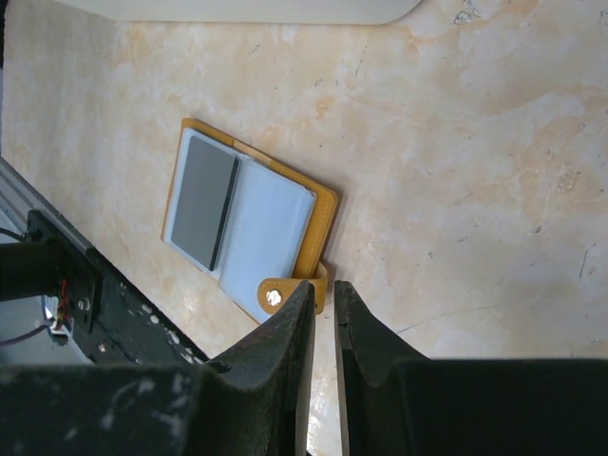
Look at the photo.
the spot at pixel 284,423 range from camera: 7 cm
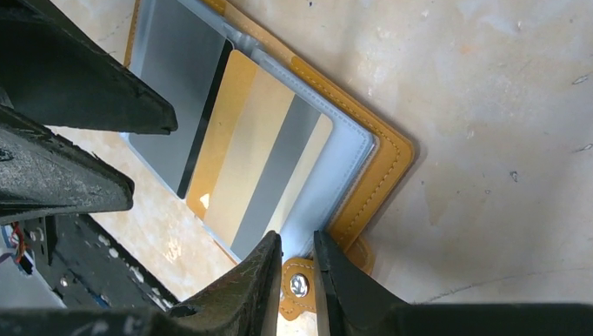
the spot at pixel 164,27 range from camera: 18 cm
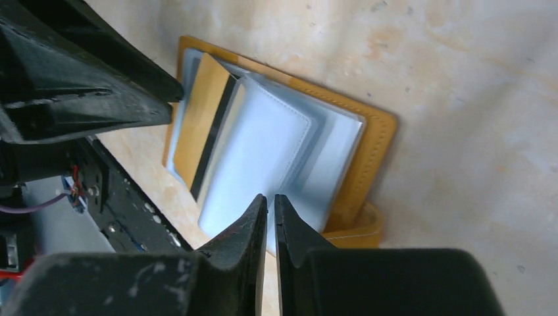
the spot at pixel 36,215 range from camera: 60 cm
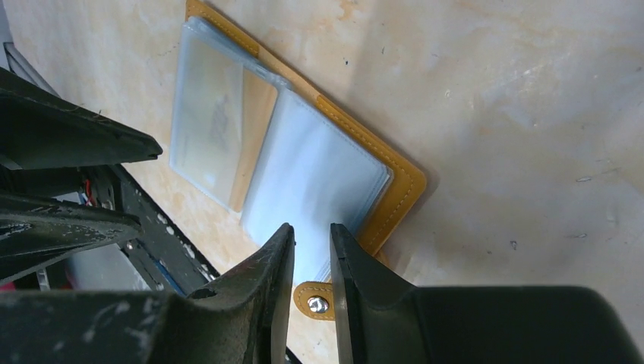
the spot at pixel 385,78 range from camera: 12 cm
